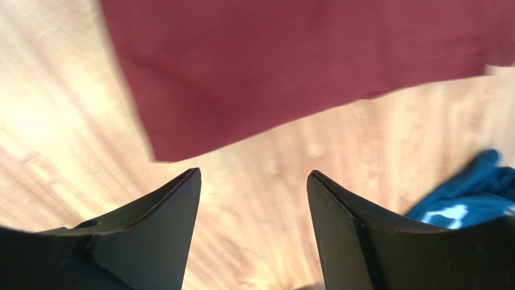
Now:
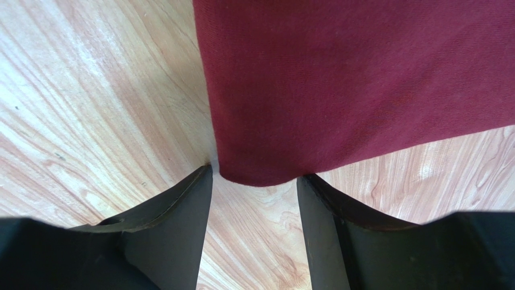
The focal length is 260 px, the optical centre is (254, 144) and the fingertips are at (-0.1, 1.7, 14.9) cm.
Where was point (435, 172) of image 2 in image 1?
[323, 151]
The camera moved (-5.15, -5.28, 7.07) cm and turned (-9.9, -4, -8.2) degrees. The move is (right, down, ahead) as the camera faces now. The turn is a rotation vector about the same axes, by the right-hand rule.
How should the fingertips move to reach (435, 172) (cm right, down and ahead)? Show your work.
Same point in image 1: (323, 151)
Lens distortion: small
Corrected for the turn = (323, 151) rotated by (9.9, 4, 8.2) degrees = (345, 117)
Disparity in x = 345 - 435 = -90 px
Pixels from centre = 345 - 254 = 91 px
Depth = (focal length * move right - pixels from centre * move ahead) / disparity = (260 * (-5.15) - 91 * 7.07) / (-90) = (-1339 - 643.37) / (-90) = -1982.37 / (-90) = 22.0 cm
Right of the camera: about 15.5 cm
Down from the camera: about 2.5 cm
From the fingertips = (right, down, depth) - fingertips = (15.5, 2.5, 22.0) - (-0.1, 1.7, 14.9) = (15.6, 0.8, 7.1) cm
Would the fingertips close on that exact spot? no
